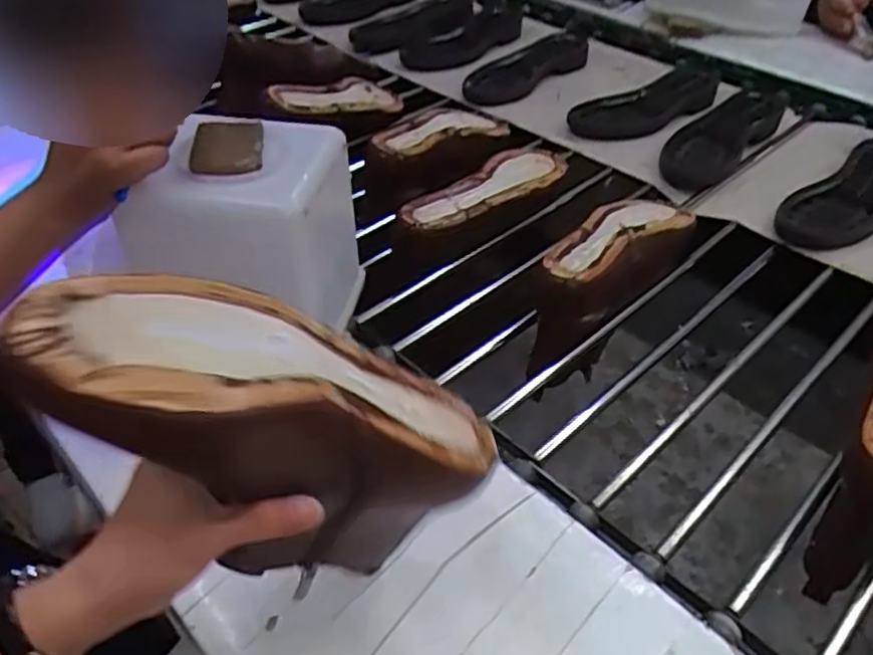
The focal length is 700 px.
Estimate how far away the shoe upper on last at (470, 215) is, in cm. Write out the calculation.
Edge pixels: (393, 251), (564, 157)
Physical size ≈ 22.7 cm
Size in the image = sqrt((564 - 393)^2 + (251 - 157)^2) = 195 px
Depth = focal length * physical size / size in the image = 700 * 22.7 / 195 = 81.5 cm
